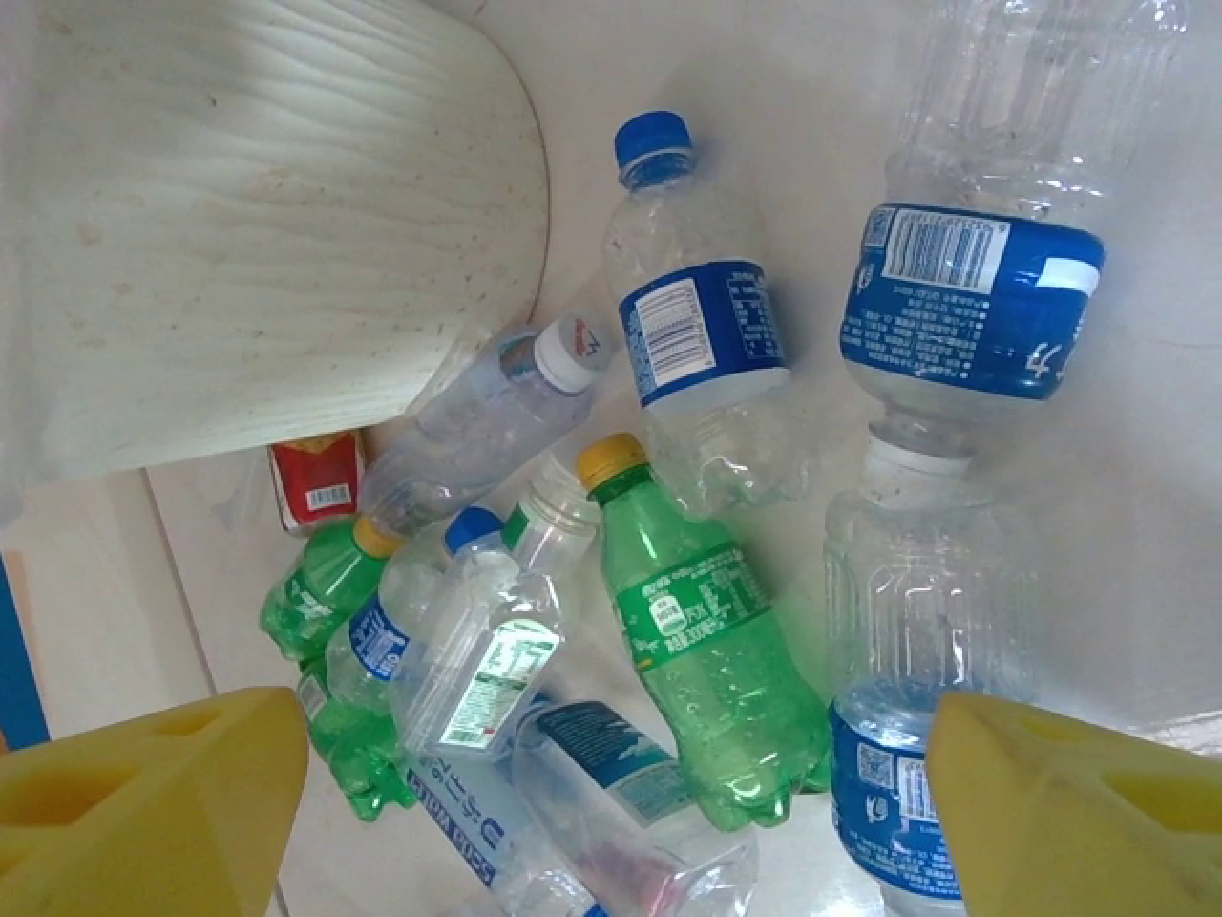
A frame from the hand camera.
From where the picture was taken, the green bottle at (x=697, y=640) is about 0.276 meters away.
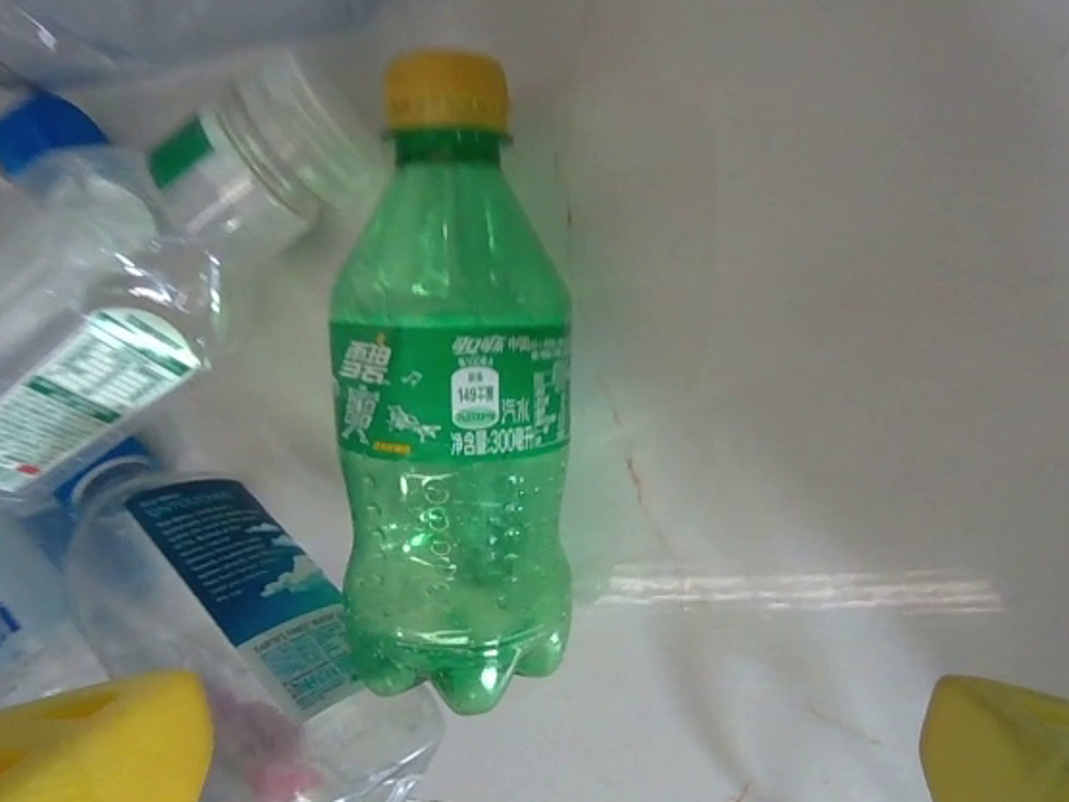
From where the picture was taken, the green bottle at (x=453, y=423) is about 0.168 meters away.
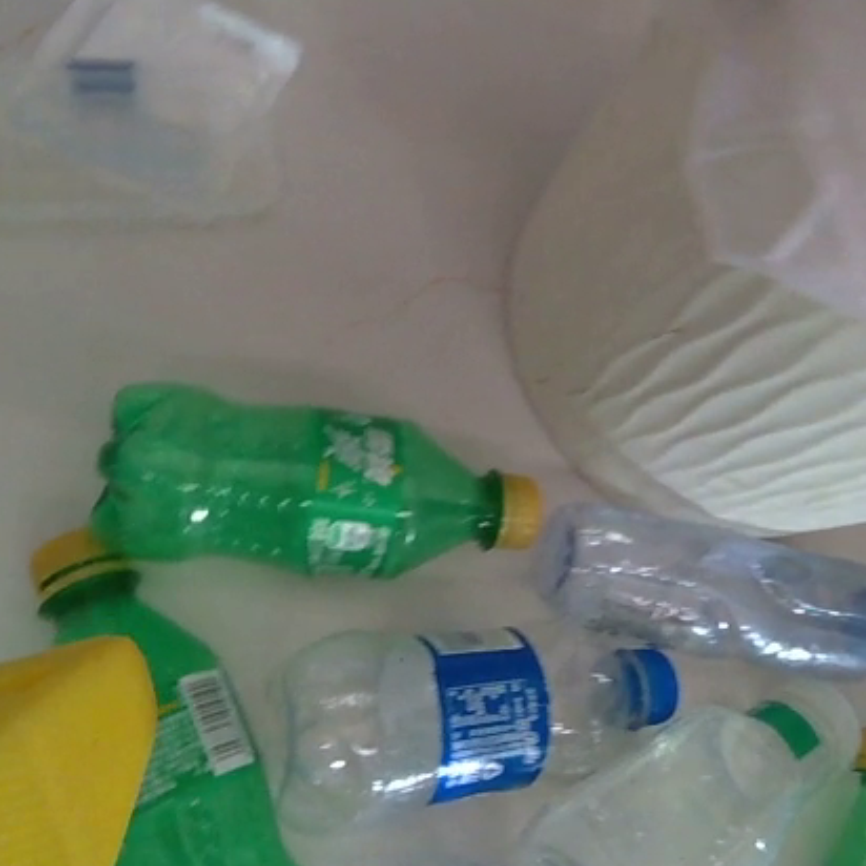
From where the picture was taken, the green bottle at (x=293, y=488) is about 0.278 meters away.
